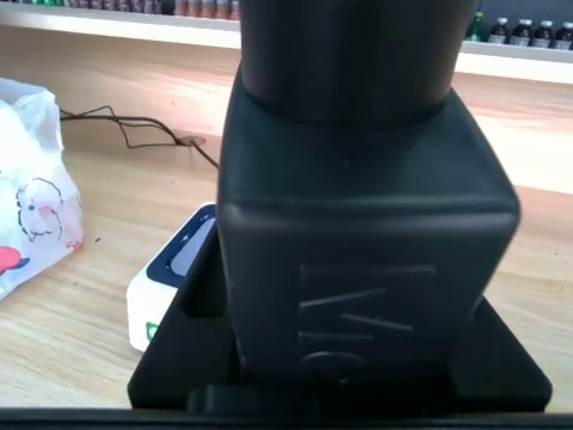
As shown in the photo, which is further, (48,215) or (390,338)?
(48,215)

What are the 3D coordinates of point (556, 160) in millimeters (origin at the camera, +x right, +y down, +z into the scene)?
(363, -73, 519)

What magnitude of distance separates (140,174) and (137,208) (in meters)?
0.09

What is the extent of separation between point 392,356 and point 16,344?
31.2cm

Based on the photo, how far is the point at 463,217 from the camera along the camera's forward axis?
46 millimetres

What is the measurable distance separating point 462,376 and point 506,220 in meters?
0.04

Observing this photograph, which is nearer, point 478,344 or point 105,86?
point 478,344

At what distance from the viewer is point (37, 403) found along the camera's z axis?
9.47 inches

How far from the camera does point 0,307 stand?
0.31 meters

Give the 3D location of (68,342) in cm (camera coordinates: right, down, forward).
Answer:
(-16.0, 9.4, 28.5)

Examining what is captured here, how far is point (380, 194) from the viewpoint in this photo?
0.05 metres

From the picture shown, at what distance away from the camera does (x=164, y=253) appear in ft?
0.93

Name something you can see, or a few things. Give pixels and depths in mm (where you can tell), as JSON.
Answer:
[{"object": "black pump bottle", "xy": [356, 239], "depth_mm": 47}, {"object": "scanner", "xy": [177, 269]}]

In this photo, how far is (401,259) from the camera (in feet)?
0.16

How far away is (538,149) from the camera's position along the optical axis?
51.8 cm

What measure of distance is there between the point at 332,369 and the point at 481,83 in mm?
529

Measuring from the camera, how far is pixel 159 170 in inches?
21.21

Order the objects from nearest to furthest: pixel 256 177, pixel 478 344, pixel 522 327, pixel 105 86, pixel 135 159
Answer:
pixel 256 177
pixel 478 344
pixel 522 327
pixel 135 159
pixel 105 86
